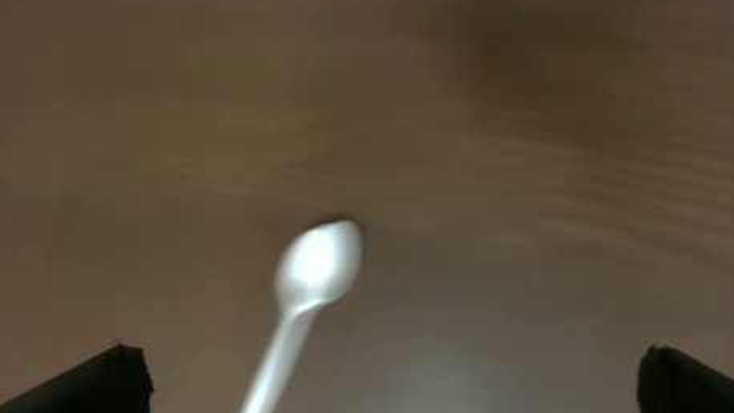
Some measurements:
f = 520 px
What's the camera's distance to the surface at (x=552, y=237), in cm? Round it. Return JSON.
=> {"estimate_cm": 34}
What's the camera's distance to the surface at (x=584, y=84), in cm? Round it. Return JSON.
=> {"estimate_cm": 35}
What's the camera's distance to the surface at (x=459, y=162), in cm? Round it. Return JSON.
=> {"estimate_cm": 37}
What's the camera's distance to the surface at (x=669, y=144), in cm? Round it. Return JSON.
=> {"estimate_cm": 33}
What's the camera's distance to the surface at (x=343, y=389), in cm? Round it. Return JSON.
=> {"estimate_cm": 37}
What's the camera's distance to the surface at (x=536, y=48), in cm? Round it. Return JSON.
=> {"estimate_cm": 36}
